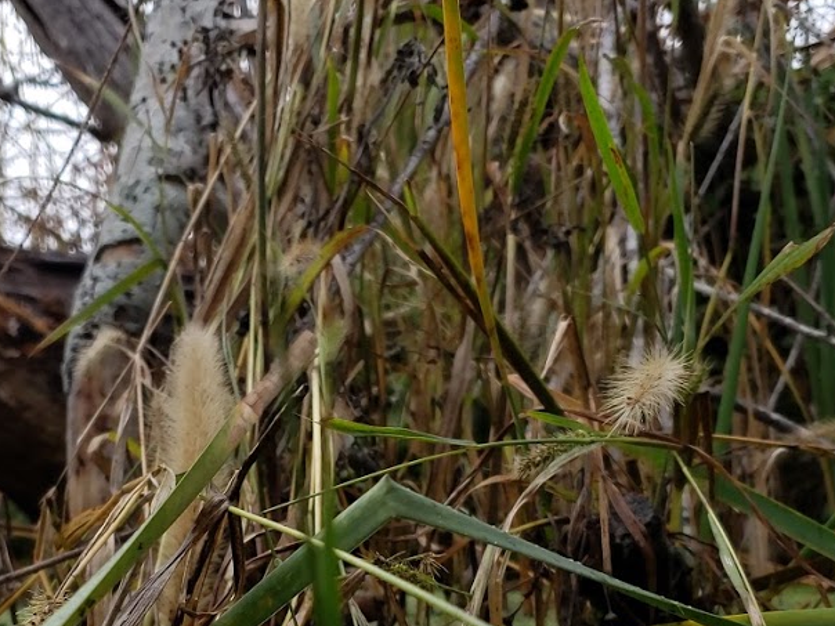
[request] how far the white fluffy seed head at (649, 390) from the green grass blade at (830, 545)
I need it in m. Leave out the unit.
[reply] 0.064
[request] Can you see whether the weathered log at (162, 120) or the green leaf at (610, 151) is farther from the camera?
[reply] weathered log
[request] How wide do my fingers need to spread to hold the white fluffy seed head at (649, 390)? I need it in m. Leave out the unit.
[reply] 0.017
